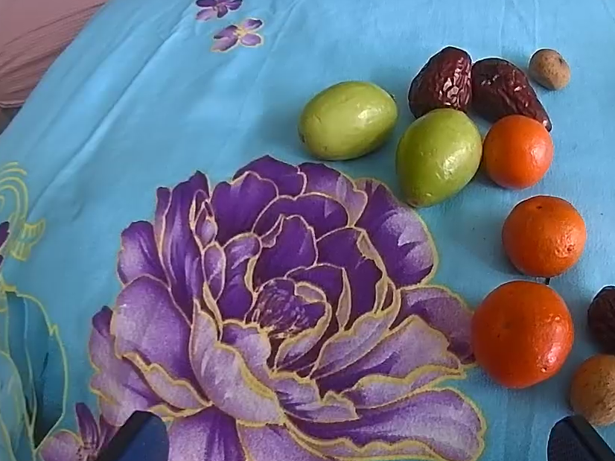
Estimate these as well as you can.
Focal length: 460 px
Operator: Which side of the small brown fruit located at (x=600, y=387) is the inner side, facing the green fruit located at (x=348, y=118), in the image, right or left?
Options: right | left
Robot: left
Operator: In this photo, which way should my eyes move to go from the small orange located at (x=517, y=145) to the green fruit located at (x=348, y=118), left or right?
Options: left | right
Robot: left
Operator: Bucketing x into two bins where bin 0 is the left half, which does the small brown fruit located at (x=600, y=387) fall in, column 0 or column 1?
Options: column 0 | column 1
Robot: column 1
